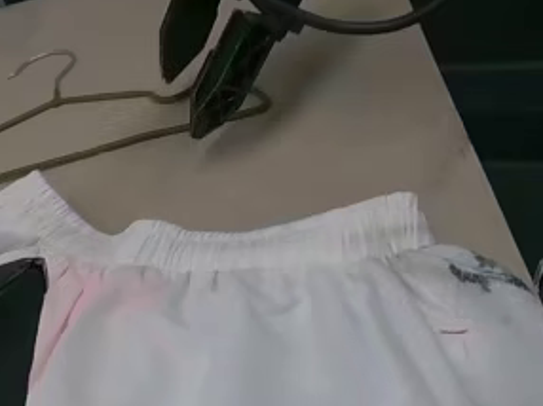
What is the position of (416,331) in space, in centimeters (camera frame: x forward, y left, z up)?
(27.0, -5.2, -4.6)

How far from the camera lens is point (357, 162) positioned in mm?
377

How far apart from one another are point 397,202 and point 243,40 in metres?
0.119

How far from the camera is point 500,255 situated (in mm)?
307

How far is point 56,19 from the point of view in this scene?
0.616 m

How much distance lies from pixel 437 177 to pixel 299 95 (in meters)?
0.113

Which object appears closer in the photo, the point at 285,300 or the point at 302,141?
the point at 285,300

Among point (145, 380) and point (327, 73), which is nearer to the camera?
point (145, 380)

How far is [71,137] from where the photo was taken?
1.504ft

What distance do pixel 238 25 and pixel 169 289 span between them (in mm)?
137

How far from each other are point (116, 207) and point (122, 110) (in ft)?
0.325

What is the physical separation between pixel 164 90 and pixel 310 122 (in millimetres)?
115

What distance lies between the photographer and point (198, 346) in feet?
0.957

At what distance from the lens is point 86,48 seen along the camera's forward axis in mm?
557

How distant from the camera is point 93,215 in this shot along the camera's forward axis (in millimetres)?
392

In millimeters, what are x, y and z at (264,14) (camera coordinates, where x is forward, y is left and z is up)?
(366, 4, 91)

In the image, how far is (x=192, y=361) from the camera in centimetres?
28.7

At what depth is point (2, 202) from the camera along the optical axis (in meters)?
0.374

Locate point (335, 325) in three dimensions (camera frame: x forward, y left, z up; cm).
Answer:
(28.6, -2.4, -4.7)

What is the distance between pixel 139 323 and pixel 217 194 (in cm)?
9.5
